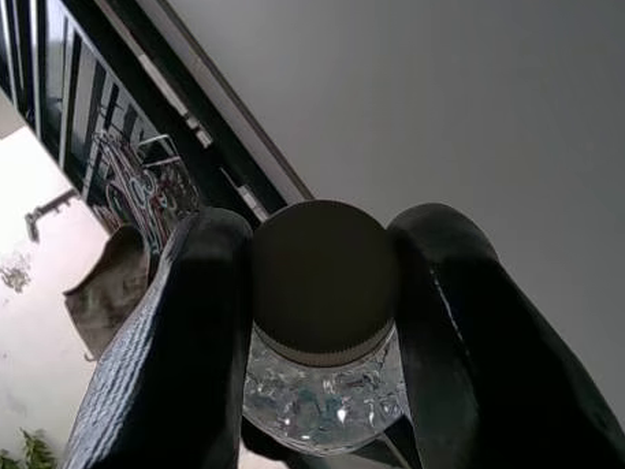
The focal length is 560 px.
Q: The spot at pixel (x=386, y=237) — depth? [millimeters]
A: I'd say 94 mm.
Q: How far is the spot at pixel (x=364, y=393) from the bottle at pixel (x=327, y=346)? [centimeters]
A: They're about 2.5 cm apart.
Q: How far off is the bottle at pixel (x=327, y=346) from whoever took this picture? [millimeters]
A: Roughly 89 mm from the viewpoint.
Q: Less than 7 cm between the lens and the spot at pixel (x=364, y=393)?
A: No.
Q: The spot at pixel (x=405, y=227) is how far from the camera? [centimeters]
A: Close to 9.2 cm.
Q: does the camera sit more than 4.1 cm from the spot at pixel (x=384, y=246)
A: Yes.
